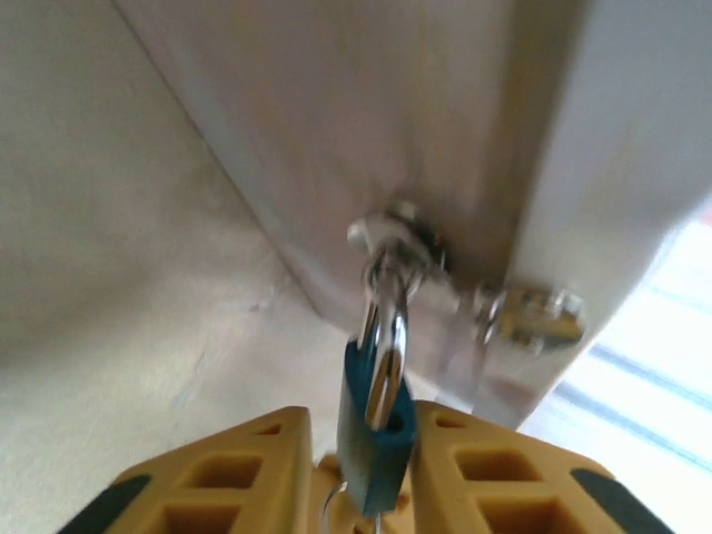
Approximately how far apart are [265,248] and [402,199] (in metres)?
0.07

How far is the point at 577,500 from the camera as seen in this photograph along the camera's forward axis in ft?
0.18

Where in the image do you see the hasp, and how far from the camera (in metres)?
(399,239), 0.080 metres

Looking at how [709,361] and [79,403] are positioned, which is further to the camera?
[709,361]

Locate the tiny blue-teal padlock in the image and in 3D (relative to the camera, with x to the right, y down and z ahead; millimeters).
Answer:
[376,439], at (4, 29, 74)

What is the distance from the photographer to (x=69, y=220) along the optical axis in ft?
0.26

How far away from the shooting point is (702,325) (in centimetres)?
56.5

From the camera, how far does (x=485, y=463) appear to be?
0.07 meters

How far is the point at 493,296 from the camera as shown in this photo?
8.0cm

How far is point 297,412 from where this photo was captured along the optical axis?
8.6 centimetres

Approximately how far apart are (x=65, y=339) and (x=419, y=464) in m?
0.08

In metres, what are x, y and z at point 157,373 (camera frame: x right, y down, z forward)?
(-0.053, 0.029, 0.118)

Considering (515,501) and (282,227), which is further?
(282,227)

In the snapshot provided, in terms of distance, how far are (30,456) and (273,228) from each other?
77 mm

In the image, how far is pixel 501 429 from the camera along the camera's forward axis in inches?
3.00

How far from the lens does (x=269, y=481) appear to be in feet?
0.20

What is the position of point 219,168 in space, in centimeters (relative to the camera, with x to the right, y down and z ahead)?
(-3.2, -2.4, 10.5)

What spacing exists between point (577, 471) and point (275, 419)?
52 mm

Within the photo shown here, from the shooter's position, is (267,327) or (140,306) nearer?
(140,306)
